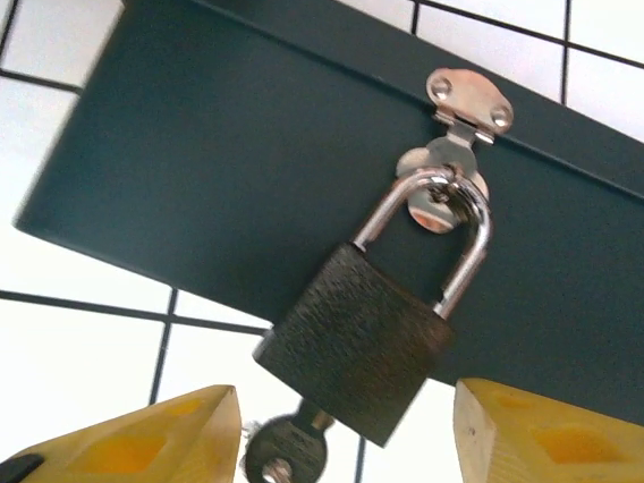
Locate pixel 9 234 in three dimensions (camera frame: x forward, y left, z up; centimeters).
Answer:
(20.2, 13.9, 0.3)

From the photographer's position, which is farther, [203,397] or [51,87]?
[51,87]

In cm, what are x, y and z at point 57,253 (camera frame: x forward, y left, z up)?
(20.4, 11.9, -0.5)

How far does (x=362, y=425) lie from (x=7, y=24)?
0.798ft

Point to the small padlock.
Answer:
[353,339]

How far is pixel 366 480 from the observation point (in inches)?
8.41

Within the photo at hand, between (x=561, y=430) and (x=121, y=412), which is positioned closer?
(x=561, y=430)

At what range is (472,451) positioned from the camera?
0.08m

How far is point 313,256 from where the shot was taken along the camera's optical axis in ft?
0.42

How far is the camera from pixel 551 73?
0.27 metres

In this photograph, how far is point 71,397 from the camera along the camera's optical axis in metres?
0.20

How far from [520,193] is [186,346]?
15.7cm

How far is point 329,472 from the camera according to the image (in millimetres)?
211

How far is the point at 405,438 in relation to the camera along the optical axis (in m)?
0.22

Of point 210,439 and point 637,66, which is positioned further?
point 637,66

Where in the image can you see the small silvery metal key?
(277, 455)

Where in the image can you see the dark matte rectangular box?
[200,158]

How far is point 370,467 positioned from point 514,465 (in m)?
0.17

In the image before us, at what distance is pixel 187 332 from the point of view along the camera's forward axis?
209 mm

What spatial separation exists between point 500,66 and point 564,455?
0.811 feet
